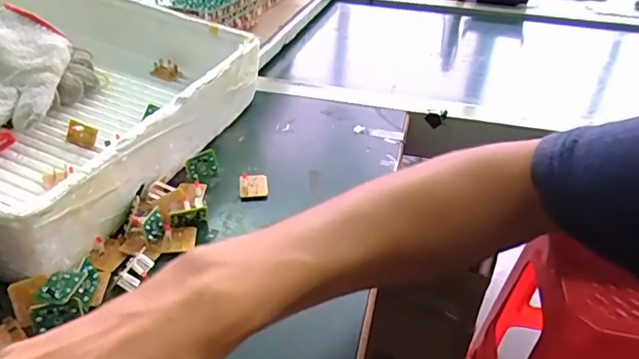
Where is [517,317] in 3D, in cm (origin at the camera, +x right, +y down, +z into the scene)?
(45.6, 31.9, 117.4)

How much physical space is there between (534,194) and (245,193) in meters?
0.24

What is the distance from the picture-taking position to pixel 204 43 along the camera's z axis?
558 millimetres

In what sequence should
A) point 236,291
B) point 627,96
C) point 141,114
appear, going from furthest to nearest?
point 627,96, point 141,114, point 236,291

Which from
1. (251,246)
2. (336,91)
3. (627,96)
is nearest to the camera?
(251,246)

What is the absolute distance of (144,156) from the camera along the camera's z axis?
1.326ft

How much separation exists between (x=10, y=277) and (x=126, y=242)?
7.8cm

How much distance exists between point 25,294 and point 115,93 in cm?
25.8

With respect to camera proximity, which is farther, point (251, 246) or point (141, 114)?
point (141, 114)

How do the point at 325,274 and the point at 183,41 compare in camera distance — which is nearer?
the point at 325,274

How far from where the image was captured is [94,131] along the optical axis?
0.45 metres

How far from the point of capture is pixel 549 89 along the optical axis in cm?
130.0

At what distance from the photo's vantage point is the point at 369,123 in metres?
0.56

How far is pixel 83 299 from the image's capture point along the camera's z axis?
338mm

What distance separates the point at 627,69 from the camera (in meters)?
1.17

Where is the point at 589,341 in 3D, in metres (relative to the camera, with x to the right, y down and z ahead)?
(0.388, 0.233, 0.732)

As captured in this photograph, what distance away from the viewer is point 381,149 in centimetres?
51.7

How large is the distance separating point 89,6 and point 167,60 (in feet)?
0.36

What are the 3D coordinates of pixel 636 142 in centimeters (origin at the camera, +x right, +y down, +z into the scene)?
(16.7, -1.9, 26.8)

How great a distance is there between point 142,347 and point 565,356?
0.76 m

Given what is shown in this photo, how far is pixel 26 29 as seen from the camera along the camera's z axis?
515 millimetres

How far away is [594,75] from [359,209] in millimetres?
1208

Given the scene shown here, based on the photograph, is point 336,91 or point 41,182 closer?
point 41,182
